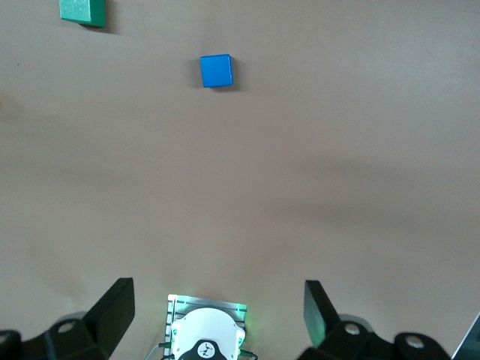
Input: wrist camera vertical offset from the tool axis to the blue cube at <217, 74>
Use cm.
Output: Should be 19.9cm up.
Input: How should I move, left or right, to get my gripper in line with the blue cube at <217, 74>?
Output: The answer is left.
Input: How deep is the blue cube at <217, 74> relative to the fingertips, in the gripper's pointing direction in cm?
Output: About 34.7cm, forward only.
